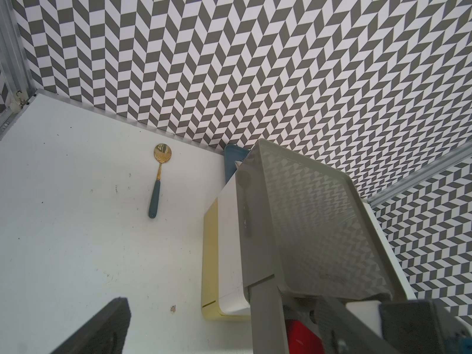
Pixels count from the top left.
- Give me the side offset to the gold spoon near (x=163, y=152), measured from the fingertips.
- Left: 118 millimetres
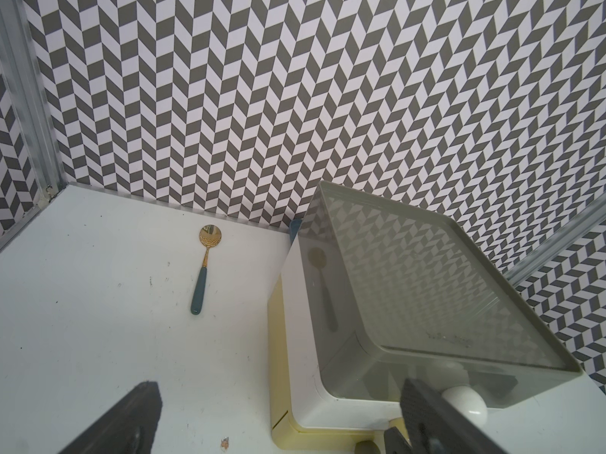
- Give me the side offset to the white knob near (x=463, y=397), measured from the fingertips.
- Right: 146 millimetres
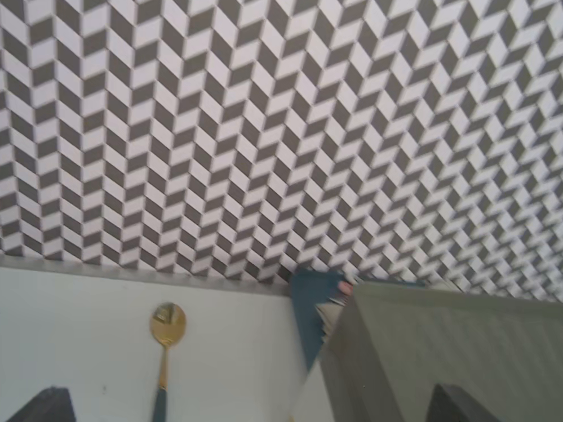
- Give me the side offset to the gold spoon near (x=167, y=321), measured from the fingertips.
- Left: 78 millimetres
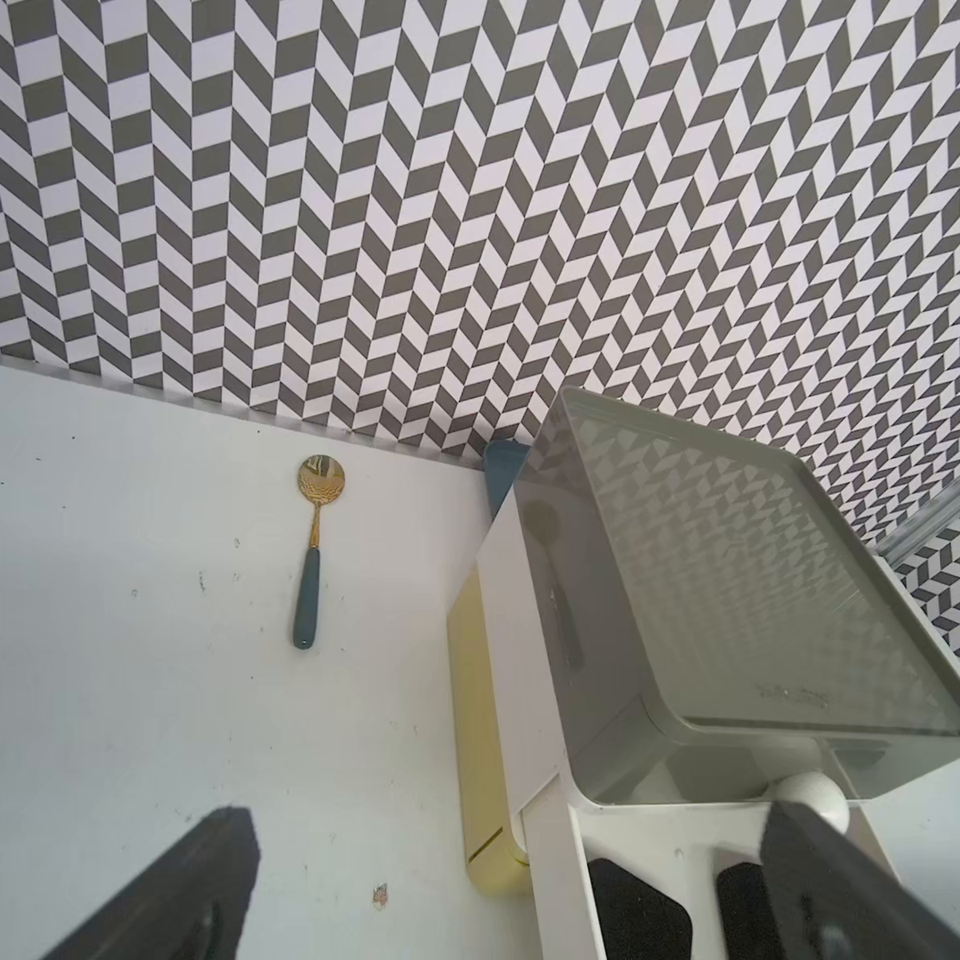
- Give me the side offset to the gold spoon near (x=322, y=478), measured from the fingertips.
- Left: 148 millimetres
